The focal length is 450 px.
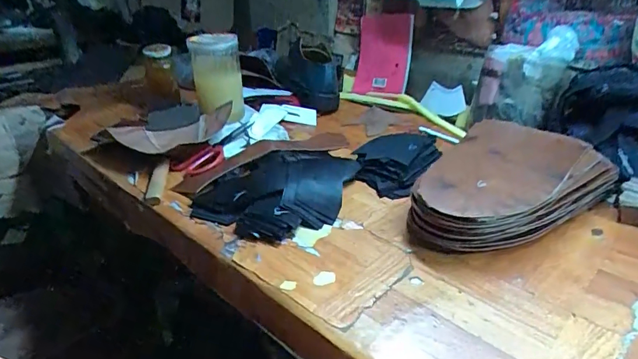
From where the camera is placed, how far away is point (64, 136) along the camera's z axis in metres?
0.990

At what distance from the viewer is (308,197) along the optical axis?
67.0cm

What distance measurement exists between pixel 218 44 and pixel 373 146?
40.7 centimetres

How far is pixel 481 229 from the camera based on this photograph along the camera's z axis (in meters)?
0.537

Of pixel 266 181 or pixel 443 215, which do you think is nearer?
pixel 443 215

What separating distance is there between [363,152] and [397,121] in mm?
219

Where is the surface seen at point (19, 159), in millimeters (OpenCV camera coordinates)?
(-762, -50, 1135)

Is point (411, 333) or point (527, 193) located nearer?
point (411, 333)

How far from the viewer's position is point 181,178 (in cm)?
78.1

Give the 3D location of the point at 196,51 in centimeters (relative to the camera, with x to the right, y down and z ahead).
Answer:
(-26.6, -27.8, 96.8)

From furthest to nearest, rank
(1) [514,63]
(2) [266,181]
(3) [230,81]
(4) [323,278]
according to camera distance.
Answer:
(3) [230,81]
(1) [514,63]
(2) [266,181]
(4) [323,278]

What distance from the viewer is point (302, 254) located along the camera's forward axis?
58.0 centimetres

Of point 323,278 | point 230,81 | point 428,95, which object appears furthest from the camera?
point 428,95

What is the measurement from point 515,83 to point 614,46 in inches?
7.76

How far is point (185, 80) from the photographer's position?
1.181 meters

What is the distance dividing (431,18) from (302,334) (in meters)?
0.865

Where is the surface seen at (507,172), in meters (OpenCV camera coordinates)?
(0.258, -0.010, 0.612)

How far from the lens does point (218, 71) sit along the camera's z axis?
948 mm

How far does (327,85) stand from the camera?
1141 mm

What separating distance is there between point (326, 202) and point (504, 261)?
0.253 meters

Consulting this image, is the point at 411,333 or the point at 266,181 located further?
the point at 266,181

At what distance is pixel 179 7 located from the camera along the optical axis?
196.0 cm

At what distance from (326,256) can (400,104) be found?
23.03 inches
